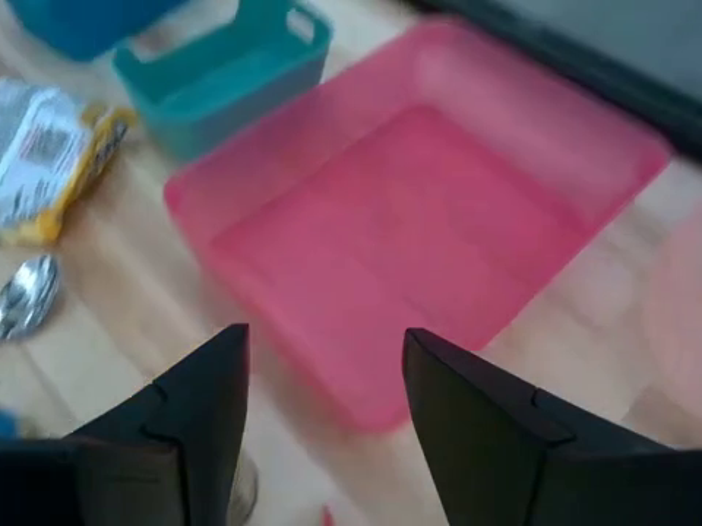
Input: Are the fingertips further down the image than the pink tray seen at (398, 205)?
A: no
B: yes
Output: B
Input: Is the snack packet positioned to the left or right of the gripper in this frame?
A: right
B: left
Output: B
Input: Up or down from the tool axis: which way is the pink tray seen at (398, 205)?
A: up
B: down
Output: B
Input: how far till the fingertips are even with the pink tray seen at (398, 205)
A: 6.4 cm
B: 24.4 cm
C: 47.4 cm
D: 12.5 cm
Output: B
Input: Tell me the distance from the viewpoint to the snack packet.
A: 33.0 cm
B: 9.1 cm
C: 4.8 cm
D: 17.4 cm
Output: A
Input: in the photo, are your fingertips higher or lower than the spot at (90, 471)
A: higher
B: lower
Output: A
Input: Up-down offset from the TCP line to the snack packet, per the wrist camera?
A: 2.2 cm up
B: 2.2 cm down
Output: A
